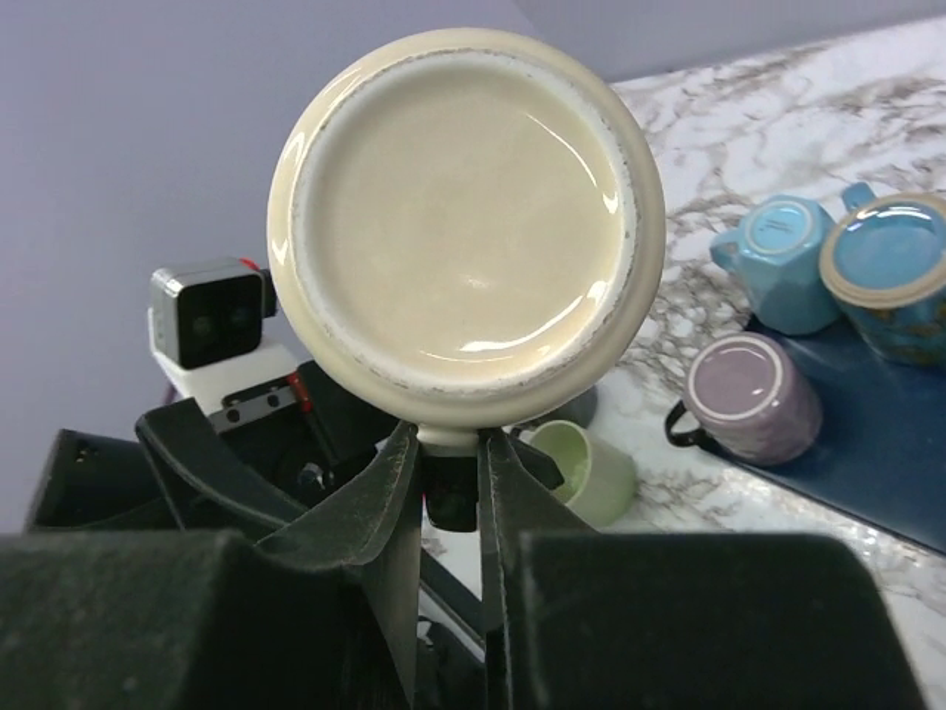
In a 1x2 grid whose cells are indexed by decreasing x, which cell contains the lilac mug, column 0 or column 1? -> column 0
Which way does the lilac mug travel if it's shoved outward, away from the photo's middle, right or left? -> right
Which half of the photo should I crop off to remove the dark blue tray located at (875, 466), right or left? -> right
